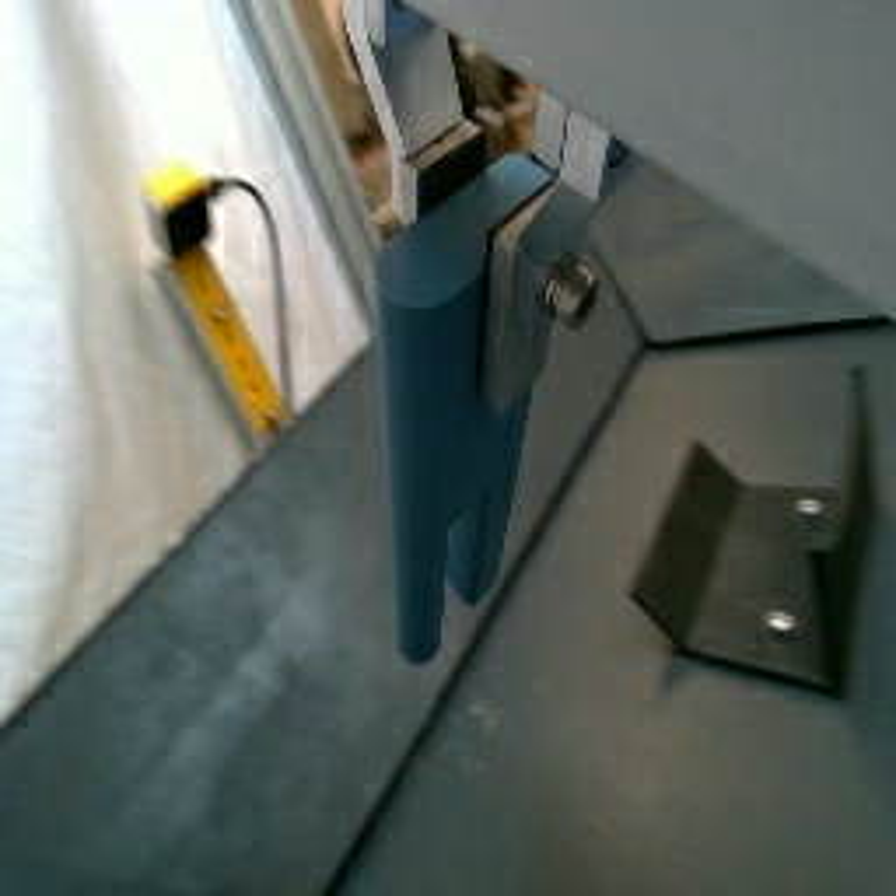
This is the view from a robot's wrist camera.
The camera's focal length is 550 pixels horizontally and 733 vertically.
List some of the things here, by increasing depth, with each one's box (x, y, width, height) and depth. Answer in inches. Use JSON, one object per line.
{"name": "black metal bracket", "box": [634, 371, 238, 322], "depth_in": 13.1}
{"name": "yellow power strip", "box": [168, 245, 122, 193], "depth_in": 18.5}

